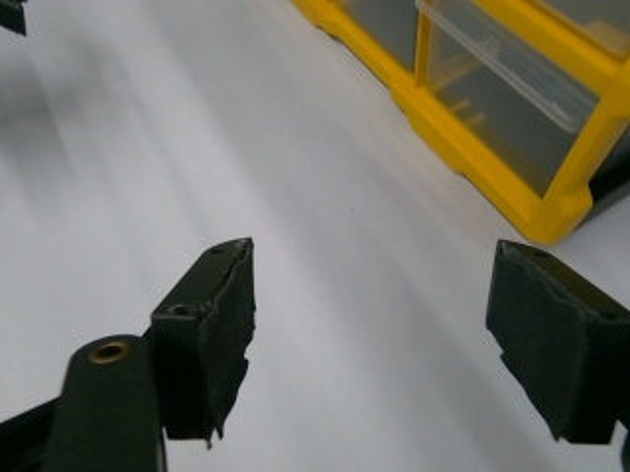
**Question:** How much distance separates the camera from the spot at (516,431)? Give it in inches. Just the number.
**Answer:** 8.1

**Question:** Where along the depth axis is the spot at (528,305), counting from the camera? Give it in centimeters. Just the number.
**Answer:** 8.5

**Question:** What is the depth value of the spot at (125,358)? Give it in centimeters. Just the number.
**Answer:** 6.6

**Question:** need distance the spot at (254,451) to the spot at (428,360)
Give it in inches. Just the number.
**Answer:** 4.1

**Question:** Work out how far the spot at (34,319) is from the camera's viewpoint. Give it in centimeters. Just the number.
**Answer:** 28.4

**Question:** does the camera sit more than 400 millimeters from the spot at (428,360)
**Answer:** no

